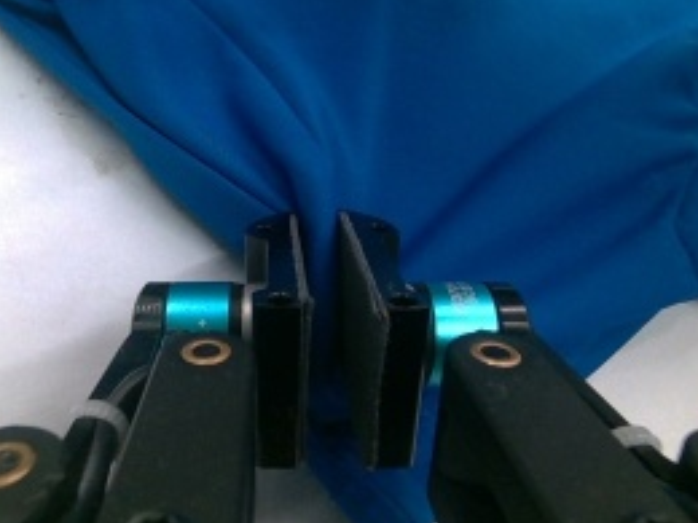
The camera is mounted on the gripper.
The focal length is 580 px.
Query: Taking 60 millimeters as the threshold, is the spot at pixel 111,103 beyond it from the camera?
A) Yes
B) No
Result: A
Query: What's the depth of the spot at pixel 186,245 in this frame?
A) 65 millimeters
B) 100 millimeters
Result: B
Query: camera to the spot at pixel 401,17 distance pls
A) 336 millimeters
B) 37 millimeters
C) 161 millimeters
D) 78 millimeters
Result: C
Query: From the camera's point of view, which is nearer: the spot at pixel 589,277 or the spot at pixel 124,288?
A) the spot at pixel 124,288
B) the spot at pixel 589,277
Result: A
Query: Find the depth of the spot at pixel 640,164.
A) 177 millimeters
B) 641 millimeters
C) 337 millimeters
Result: A
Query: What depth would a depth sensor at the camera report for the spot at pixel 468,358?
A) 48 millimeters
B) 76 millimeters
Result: B
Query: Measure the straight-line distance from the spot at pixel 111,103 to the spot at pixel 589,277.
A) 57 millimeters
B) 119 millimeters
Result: B
